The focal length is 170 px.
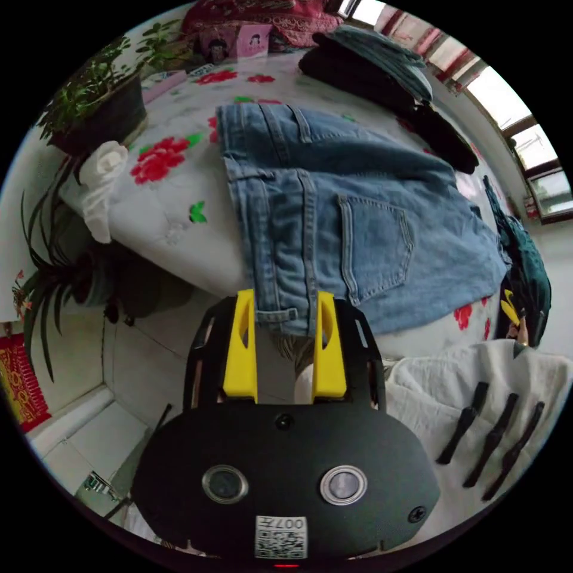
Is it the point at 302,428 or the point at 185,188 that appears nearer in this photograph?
the point at 302,428

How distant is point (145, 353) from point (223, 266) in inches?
52.89

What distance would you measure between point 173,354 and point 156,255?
1.114 meters

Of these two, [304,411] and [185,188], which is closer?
[304,411]

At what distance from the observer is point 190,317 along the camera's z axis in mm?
1005

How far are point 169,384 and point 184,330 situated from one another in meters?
0.490

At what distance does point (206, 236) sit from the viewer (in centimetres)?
21.0

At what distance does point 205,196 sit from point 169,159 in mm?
140

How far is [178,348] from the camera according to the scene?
99.2 cm

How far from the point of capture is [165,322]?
97.5cm

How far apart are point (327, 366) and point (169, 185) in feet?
1.080

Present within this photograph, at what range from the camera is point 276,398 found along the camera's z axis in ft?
3.375

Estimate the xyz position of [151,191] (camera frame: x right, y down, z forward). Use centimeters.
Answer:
(-23.2, -16.9, 19.8)

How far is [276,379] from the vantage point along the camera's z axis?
3.348 ft

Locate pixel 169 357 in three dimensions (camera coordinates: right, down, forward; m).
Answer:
(-0.866, 0.483, 0.984)

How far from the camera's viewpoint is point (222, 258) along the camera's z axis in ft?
0.699

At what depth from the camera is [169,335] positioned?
97.9cm

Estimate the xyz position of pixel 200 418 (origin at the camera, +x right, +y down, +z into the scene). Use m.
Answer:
(-0.031, 0.045, 0.044)

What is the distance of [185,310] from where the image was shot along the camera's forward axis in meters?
0.995

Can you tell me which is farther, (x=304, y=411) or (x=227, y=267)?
(x=227, y=267)

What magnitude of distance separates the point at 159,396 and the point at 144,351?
389mm
